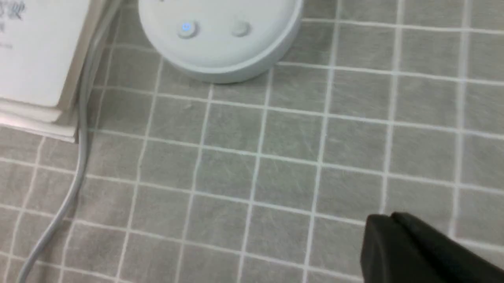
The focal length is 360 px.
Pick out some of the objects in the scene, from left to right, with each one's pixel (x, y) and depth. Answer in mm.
stack of white cards: [44, 44], 285 mm
gray cable: [85, 87], 300 mm
white round device: [216, 41], 272 mm

